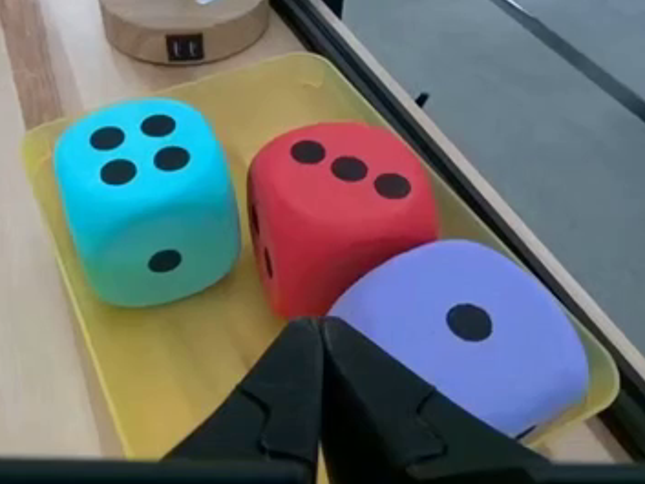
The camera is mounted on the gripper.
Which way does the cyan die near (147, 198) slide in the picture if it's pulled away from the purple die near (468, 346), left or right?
left
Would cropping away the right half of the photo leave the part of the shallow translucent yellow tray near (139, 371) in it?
yes
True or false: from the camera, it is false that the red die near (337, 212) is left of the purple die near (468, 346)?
false
